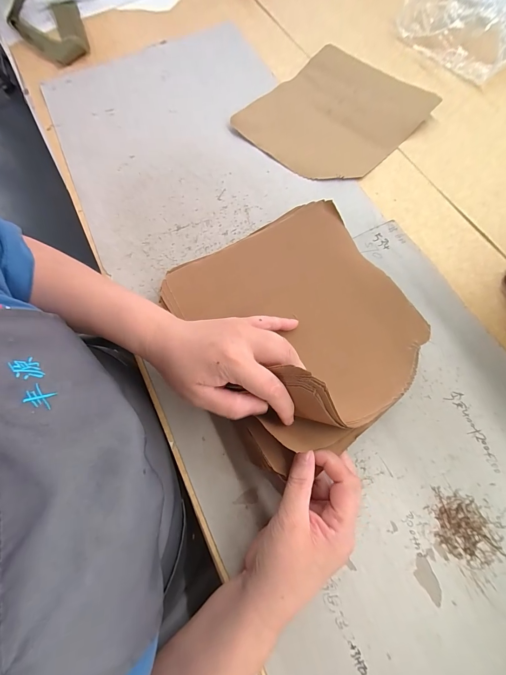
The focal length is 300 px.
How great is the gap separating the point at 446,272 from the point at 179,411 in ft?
1.194

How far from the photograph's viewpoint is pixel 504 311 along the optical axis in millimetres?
356

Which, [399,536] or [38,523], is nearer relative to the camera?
[38,523]

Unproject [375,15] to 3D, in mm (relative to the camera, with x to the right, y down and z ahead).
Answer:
(228, -597, 559)

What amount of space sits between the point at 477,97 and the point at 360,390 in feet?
1.753

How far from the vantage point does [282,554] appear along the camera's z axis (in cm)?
22.2

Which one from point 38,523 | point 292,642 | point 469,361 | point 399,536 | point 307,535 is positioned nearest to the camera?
point 38,523

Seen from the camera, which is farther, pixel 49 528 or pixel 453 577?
pixel 453 577

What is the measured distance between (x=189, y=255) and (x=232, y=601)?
0.358 meters

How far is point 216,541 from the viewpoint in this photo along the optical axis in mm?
282

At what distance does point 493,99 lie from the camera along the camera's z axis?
47.3 cm

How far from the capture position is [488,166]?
426mm

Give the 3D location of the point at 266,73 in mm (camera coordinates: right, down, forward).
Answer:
(23, -450, 513)

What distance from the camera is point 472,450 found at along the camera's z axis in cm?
30.6

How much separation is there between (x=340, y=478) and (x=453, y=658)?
0.593 ft

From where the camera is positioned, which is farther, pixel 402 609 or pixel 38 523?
pixel 402 609

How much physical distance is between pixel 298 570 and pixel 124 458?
5.86 inches

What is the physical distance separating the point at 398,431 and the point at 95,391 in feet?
0.949

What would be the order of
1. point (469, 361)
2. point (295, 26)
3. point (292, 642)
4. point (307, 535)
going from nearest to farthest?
1. point (307, 535)
2. point (292, 642)
3. point (469, 361)
4. point (295, 26)

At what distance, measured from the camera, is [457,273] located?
0.377 m

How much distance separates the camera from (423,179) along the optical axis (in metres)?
0.431

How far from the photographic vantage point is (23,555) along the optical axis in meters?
0.157

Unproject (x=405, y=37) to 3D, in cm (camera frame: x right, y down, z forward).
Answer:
(26.8, -52.7, 52.8)
